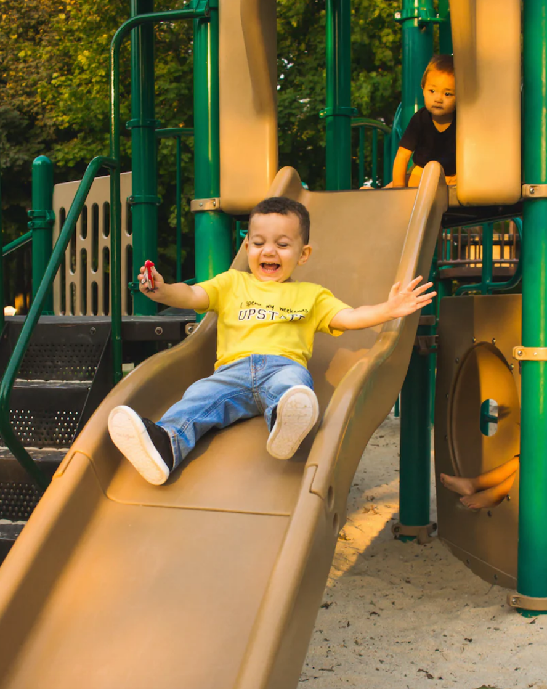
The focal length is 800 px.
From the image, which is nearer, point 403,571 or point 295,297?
point 295,297

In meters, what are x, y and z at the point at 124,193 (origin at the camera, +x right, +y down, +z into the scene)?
(-1.32, -1.33, 7.07)

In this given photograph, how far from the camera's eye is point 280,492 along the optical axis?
260 cm

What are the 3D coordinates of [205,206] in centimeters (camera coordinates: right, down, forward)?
(-33, -66, 384)

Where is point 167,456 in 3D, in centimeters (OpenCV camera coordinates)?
(-35, 37, 267)

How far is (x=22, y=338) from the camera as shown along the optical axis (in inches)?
121

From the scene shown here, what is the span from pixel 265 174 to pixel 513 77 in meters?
1.17

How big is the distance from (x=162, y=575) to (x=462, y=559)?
2.38 m

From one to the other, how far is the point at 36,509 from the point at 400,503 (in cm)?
281

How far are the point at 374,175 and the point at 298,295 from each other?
4191 mm

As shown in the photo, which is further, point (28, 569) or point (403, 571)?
point (403, 571)

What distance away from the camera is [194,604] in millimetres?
2291

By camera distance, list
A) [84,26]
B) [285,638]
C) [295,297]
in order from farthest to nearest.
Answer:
[84,26] > [295,297] > [285,638]

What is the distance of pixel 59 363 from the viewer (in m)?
3.88

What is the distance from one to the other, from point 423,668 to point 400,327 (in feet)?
4.34

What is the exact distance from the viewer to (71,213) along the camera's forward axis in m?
3.41

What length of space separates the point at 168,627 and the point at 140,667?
5.3 inches

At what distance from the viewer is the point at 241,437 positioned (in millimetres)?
2898

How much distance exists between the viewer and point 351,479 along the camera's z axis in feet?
8.86

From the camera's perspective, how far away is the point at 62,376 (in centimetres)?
387

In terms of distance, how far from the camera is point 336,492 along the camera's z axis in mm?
2490

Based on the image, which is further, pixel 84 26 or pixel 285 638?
pixel 84 26

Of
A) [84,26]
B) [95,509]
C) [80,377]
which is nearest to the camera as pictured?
[95,509]
